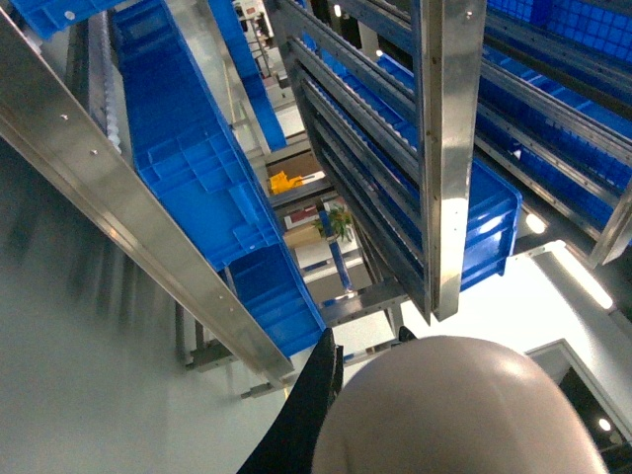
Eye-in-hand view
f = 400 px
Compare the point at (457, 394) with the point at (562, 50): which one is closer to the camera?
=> point at (457, 394)
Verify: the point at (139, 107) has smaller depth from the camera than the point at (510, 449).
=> No.
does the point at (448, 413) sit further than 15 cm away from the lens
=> No.
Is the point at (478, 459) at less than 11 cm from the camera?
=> Yes.
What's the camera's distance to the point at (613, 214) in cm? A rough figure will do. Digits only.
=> 108
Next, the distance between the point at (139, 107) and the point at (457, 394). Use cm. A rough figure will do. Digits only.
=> 87
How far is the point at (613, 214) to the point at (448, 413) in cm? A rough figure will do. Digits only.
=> 128
